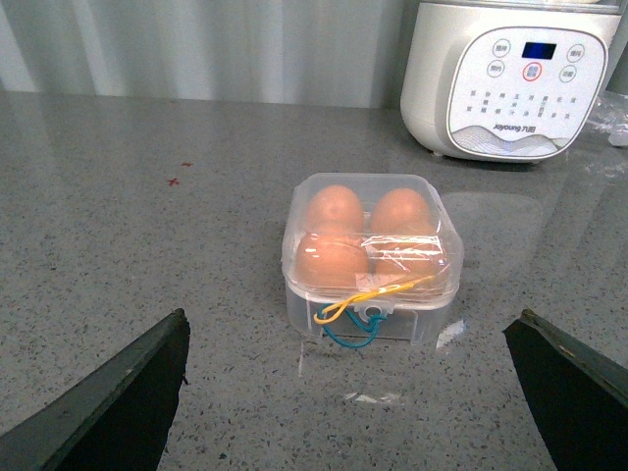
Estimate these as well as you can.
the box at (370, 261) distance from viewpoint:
214 mm
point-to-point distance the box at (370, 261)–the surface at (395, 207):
55 mm
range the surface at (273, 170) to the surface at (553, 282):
290 mm
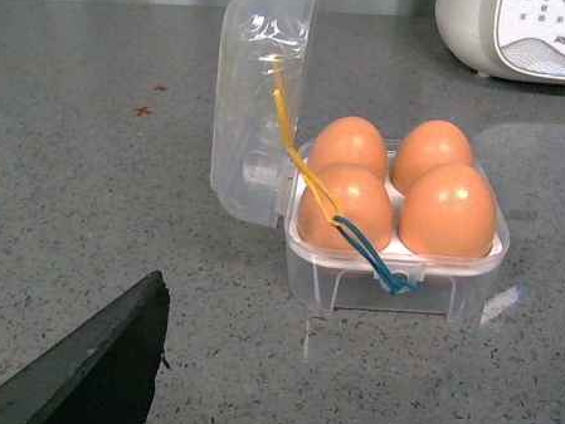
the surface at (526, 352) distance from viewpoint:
212 mm
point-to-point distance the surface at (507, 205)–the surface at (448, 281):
119 mm
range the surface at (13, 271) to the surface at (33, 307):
31 mm
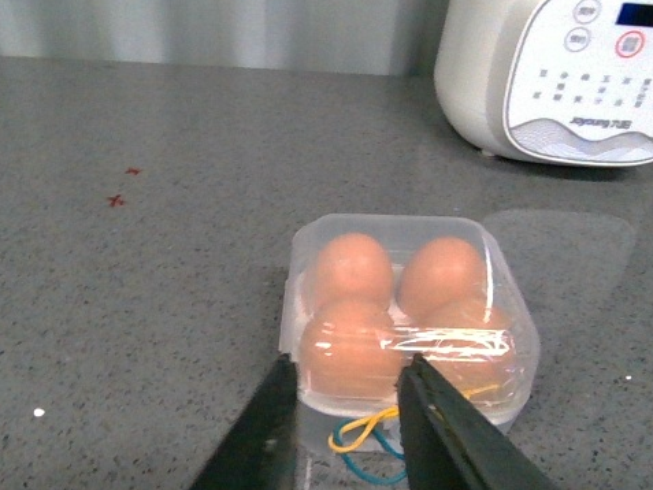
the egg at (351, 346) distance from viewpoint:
207 mm
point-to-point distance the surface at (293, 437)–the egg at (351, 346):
127 mm
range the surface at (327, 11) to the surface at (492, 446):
645 mm
